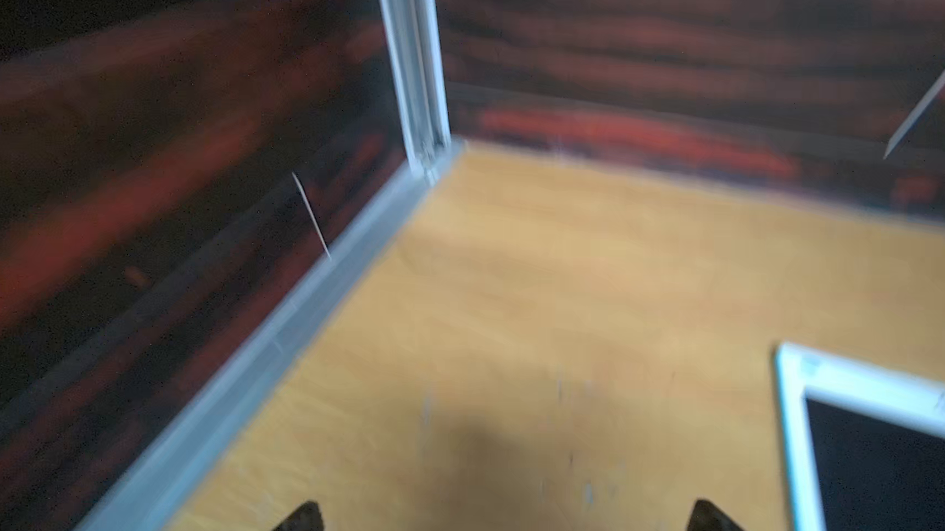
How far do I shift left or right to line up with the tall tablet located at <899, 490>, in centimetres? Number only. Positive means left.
-20.7
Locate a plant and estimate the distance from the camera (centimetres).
Not found.
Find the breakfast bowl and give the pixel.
Can't see any breakfast bowl.
